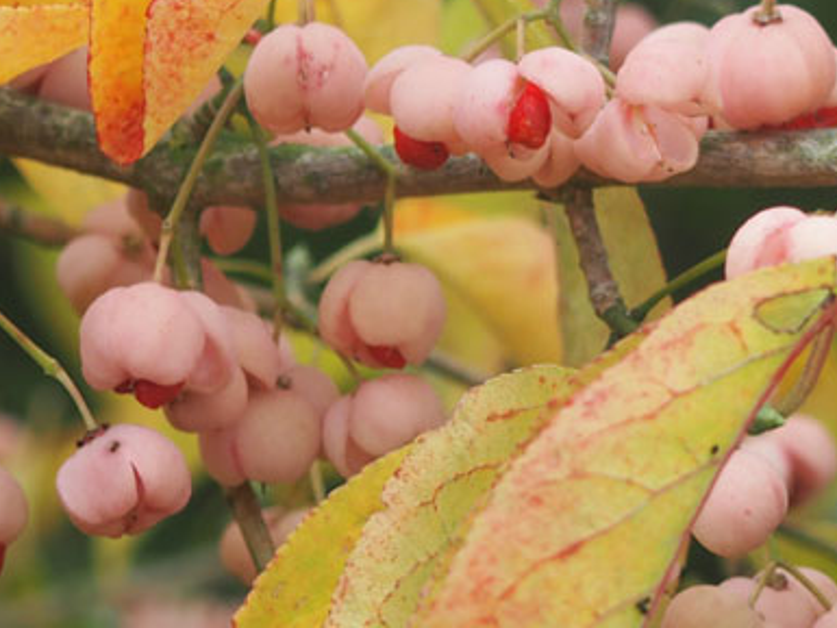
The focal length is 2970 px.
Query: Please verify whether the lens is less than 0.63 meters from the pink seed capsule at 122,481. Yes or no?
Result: Yes.
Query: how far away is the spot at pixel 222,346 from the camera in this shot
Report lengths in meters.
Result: Approximately 0.268 meters.
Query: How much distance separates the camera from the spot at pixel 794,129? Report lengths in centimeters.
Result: Approximately 27.3 centimeters.
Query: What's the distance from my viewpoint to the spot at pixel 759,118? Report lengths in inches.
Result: Approximately 10.5 inches.
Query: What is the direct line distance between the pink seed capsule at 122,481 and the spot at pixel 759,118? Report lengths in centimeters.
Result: Approximately 6.5 centimeters.
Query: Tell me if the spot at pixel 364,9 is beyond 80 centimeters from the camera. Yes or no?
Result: No.
